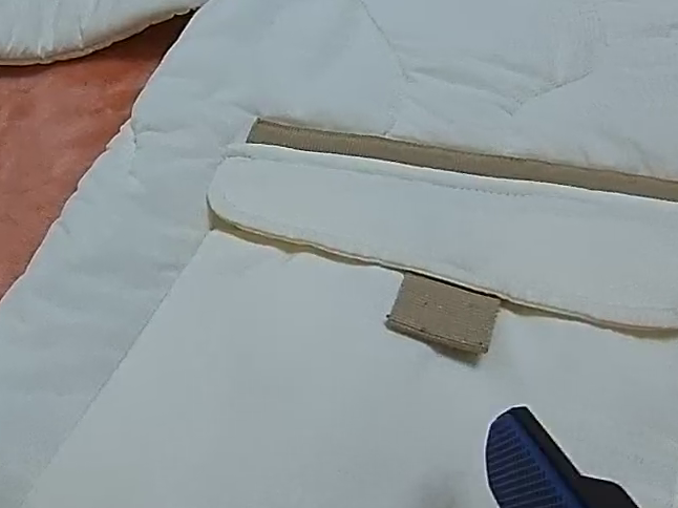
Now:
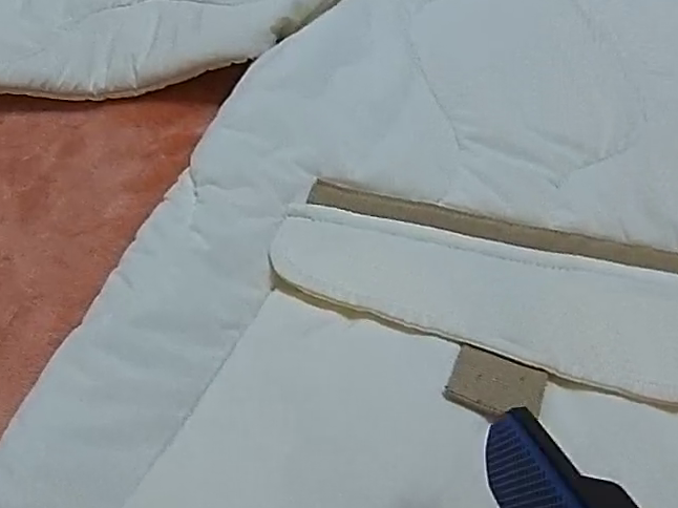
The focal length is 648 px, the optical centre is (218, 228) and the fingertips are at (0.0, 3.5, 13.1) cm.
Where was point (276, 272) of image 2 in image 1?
[214, 211]
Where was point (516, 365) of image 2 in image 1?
[466, 292]
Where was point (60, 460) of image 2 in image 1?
[0, 408]
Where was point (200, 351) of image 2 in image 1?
[137, 292]
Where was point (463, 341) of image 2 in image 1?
[407, 269]
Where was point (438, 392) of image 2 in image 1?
[380, 321]
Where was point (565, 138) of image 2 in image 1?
[519, 66]
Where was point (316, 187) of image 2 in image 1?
[256, 126]
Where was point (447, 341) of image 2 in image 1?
[390, 270]
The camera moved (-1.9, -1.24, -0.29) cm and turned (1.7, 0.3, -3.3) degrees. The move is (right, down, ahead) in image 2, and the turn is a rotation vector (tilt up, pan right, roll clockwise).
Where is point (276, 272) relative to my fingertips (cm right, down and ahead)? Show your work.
Same point in image 1: (214, 211)
Lens distortion: small
Corrected for the turn = (214, 211) rotated by (-1.7, -0.3, 3.3) degrees = (211, 230)
Parallax in x = 211 - 276 = -65 px
Pixels from centre = 211 - 218 = -7 px
Depth = (focal length · move right - pixels from centre · move ahead) / parallax = (648 · (-1.9) - (-7) · (-0.29)) / (-65) = (-1231.2 - 2.03) / (-65) = -1233.23 / (-65) = 19.0 cm
Right of the camera = (x - centre x) · depth / focal length = (276 - 218) · 19.0 / 648 = 1.7 cm
Down from the camera = (y - centre y) · depth / focal length = (272 - 228) · 19.0 / 648 = 1.3 cm
Offset = (right, down, depth) - fingertips = (1.7, 1.3, 19.0) - (0.0, 3.5, 13.1) = (1.7, -2.2, 5.9) cm
Would closing now pinch that exact spot? no
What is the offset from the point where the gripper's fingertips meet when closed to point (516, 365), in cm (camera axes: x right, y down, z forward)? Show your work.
Same point in image 1: (466, 292)
Lens distortion: too large to triangulate
Depth by eye ≈ 16.0 cm
Right of the camera ≈ 8.1 cm
Down from the camera ≈ 3.7 cm
Offset = (right, down, depth) - fingertips = (8.1, 3.7, 16.0) - (0.0, 3.5, 13.1) = (8.1, 0.2, 2.9) cm
Would closing now pinch that exact spot? no
